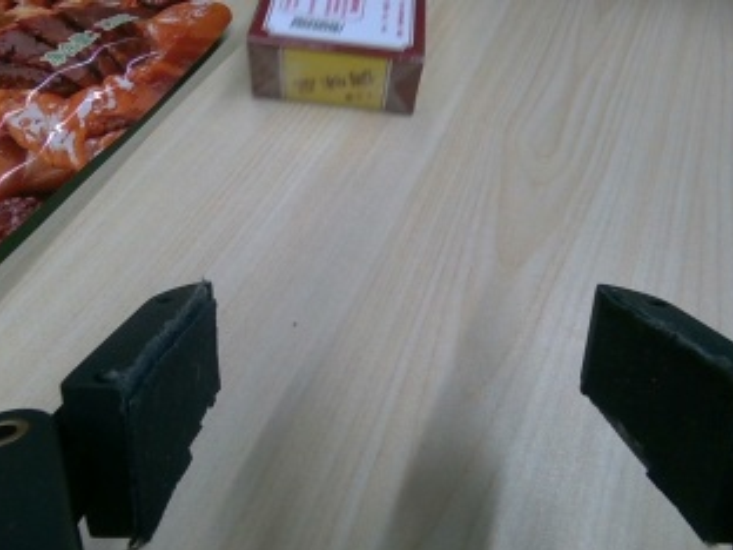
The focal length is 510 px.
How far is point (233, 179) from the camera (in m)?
0.163
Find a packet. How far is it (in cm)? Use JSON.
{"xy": [10, 85], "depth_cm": 16.2}
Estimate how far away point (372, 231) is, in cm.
15.7
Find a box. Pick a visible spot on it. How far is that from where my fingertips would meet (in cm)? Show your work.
Where the fingertips would meet: at (400, 316), depth ≈ 11.4 cm
Box: at (337, 50), depth ≈ 16.6 cm
Ahead = object depth - fingertip depth = 16.6 - 11.4 = 5.2 cm
Right of the fingertips ≈ -1.6 cm
Down from the fingertips ≈ -8.3 cm
Distance = √(ahead² + right² + down²) = √(5.2² + (-1.6)² + (-8.3)²) = 9.9 cm
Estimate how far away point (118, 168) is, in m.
0.162
